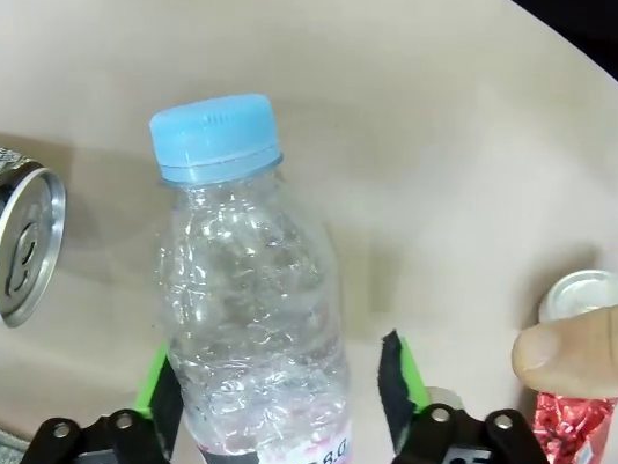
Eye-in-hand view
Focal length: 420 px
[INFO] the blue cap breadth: 0.020 m
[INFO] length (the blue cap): 0.029 m
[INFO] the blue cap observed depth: 0.090 m
